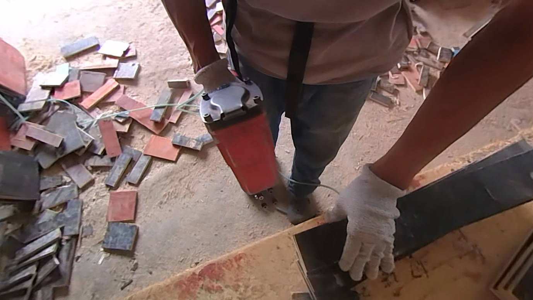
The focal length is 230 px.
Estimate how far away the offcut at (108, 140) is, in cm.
137.7
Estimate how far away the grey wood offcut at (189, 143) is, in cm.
137.5
